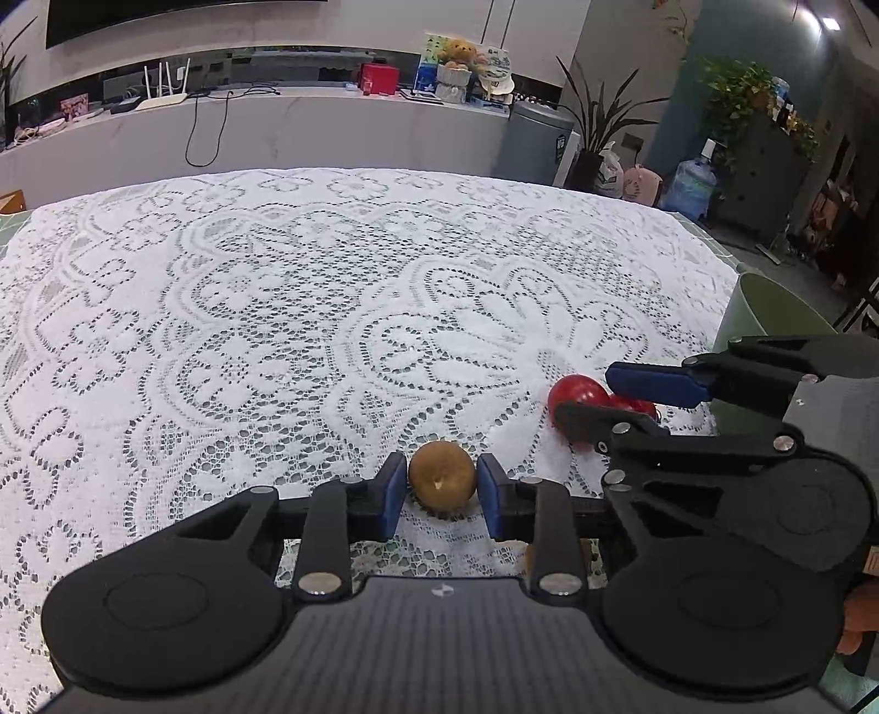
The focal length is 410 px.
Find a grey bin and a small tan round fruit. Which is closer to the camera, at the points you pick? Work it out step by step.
Grey bin: at (538, 132), depth ≈ 135.0 cm
Small tan round fruit: at (440, 467), depth ≈ 15.0 cm
Compare the depths: 15.0 < 135.0
Closer to the camera: small tan round fruit
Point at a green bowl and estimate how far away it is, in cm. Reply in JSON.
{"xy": [761, 308], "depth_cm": 25.9}
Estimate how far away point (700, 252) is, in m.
0.49
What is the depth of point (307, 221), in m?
0.31
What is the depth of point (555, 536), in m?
0.08
